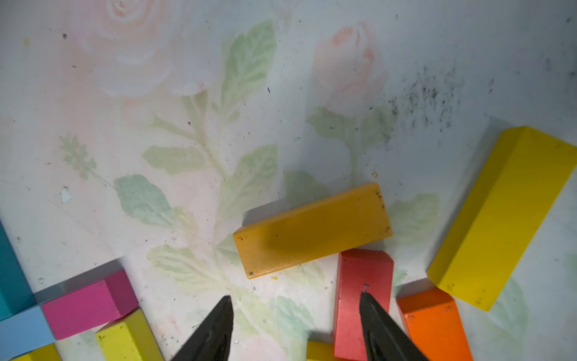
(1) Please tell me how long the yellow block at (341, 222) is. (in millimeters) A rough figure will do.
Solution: 89 millimetres.
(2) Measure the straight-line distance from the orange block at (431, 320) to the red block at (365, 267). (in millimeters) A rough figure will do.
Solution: 47 millimetres.
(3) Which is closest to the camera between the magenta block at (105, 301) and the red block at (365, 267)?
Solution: The red block.
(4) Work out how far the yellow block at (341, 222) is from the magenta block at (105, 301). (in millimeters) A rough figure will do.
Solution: 170 millimetres.
